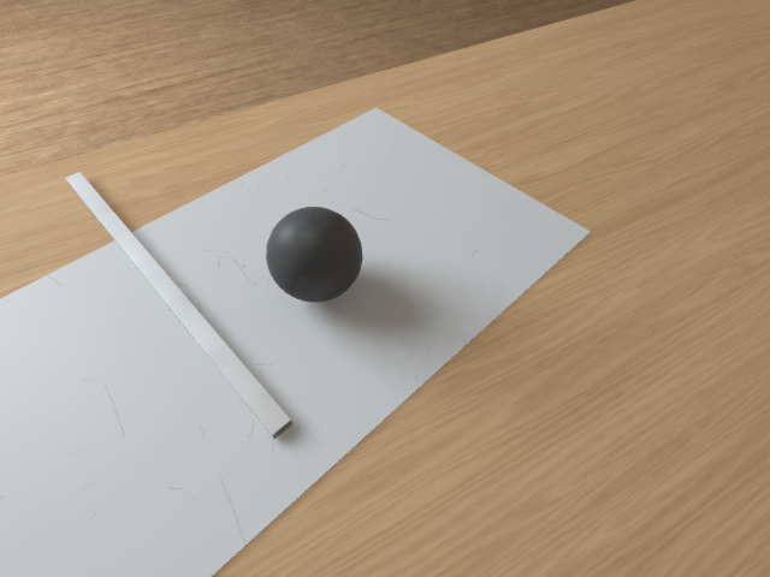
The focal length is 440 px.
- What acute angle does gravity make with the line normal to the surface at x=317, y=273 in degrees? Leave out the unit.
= 64
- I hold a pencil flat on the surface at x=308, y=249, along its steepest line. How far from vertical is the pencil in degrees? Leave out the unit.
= 54
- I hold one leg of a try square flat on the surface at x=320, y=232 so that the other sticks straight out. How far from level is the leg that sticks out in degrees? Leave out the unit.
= 68
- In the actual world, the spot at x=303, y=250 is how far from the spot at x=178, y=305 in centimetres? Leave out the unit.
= 9.5
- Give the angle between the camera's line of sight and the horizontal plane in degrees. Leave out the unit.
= 52
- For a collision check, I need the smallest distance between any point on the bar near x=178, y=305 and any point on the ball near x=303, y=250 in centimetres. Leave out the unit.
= 4.4
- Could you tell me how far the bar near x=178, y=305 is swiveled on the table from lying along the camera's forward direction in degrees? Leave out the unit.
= 43
